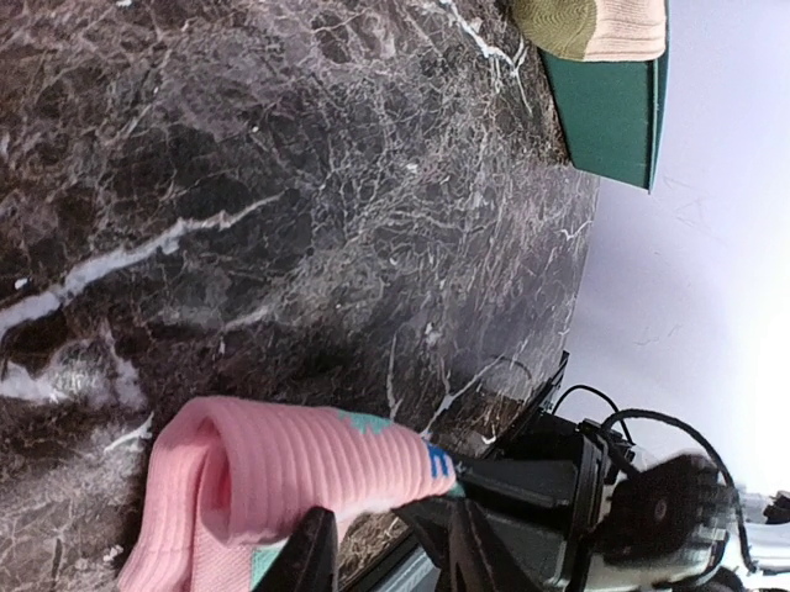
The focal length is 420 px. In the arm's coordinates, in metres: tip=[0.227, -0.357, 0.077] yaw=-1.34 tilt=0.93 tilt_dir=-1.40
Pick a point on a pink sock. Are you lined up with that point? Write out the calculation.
Pink sock: at (240, 468)
Going straight down, the gripper lands at: (329, 479)
Offset right in the picture ≈ -0.018 m
Offset up in the picture ≈ 0.012 m
Picture right, in the arm's axes = (cos(yaw), sin(yaw)) = (cos(-1.34), sin(-1.34)) = (0.229, -0.973)
Picture up, in the arm's axes = (-sin(yaw), cos(yaw)) = (0.973, 0.229)
Move = offset right · picture right + offset up · picture up = -0.018 · (0.229, -0.973) + 0.012 · (0.973, 0.229) = (0.008, 0.020) m
Target = tip + move = (0.227, -0.357) + (0.008, 0.020) = (0.235, -0.337) m
Length of the move = √(0.008² + 0.020²) = 0.022 m
Lined up (within 0.02 m)? 0.022 ≥ 0.02, so no
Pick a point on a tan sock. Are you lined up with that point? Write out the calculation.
Tan sock: at (574, 30)
Going straight down, the gripper lands at: (329, 479)
Offset right in the picture ≈ 0.191 m
Offset up in the picture ≈ 0.132 m
Picture right, in the arm's axes = (cos(yaw), sin(yaw)) = (cos(-1.34), sin(-1.34)) = (0.229, -0.973)
Picture up, in the arm's axes = (-sin(yaw), cos(yaw)) = (0.973, 0.229)
Move = offset right · picture right + offset up · picture up = 0.191 · (0.229, -0.973) + 0.132 · (0.973, 0.229) = (0.172, -0.156) m
Target = tip + move = (0.227, -0.357) + (0.172, -0.156) = (0.399, -0.513) m
Length of the move = √(0.172² + (-0.156)²) = 0.232 m
Lined up (within 0.02 m)? 0.232 ≥ 0.02, so no
